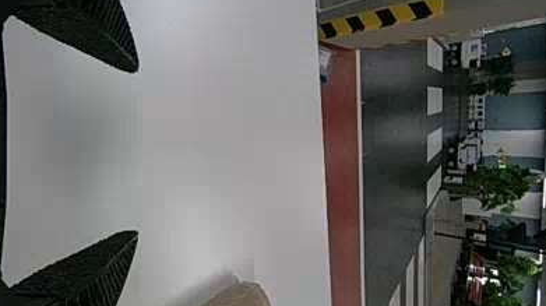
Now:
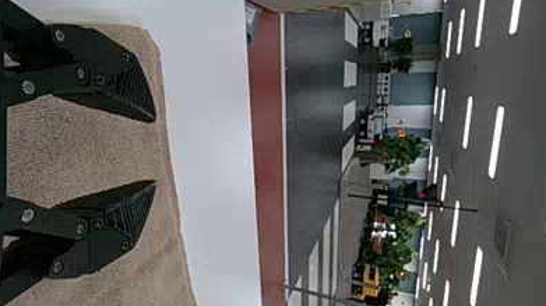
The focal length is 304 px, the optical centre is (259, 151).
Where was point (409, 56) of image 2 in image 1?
[510, 75]
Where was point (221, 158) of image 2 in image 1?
[297, 240]
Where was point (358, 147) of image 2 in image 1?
[446, 179]
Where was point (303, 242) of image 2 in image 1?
[383, 285]
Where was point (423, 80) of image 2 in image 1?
[530, 101]
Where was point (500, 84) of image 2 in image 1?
out of view
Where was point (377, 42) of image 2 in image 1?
[467, 63]
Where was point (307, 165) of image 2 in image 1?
[387, 201]
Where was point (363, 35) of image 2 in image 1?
[450, 57]
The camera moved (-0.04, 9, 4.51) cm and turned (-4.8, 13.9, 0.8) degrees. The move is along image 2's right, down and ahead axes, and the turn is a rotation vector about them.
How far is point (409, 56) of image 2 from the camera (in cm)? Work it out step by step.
Same point in image 1: (510, 75)
Lens distortion: small
Corrected for the turn = (510, 75) rotated by (4.8, -13.9, -0.8) degrees = (408, 58)
Shift in y = 58 - 56 = 2 px, too small to triangulate
Depth ~ 1220.7 cm
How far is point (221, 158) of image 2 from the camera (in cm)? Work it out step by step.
Same point in image 1: (297, 240)
Lens distortion: small
Corrected for the turn = (297, 240) rotated by (4.8, -13.9, -0.8) degrees = (224, 213)
Shift in y = 213 - 158 = 55 px
Pixels from centre = 213 - 151 = 62 px
Depth = (focal length * move down - pixels from centre * move ahead) / shift = (304 * 9 - 62 * 4.51) / 55 = (2736 - 279.62) / 55 = 2456.38 / 55 = 44.7 cm
